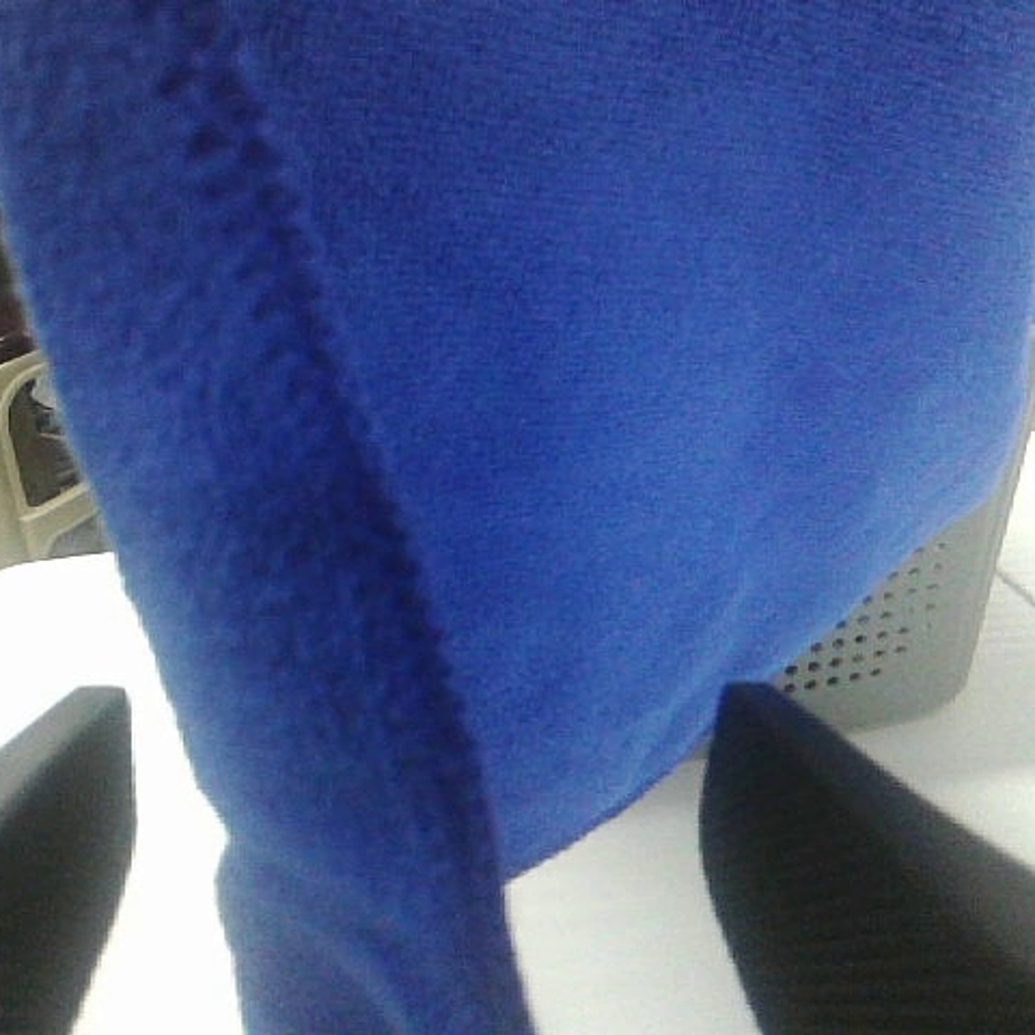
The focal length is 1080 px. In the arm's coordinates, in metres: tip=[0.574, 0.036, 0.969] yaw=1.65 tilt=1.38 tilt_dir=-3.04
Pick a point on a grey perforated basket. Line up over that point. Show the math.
Grey perforated basket: at (895, 658)
Where the gripper would land: below the image
Gap right in the image ~ 0.189 m
Gap up in the image ~ 0.253 m
Image right, in the arm's axes = (cos(yaw), sin(yaw)) = (cos(1.65), sin(1.65)) = (-0.079, 0.997)
Image up, in the arm's axes = (-sin(yaw), cos(yaw)) = (-0.997, -0.079)
Move = gap right * image right + gap up * image up = 0.189 * (-0.079, 0.997) + 0.253 * (-0.997, -0.079) = (-0.267, 0.168) m
Target = tip + move = (0.574, 0.036) + (-0.267, 0.168) = (0.307, 0.204) m
Distance to move = sqrt((-0.267)**2 + 0.168**2) = 0.315 m
Lined up already (within 0.02 m)? 0.315 >= 0.02, so no
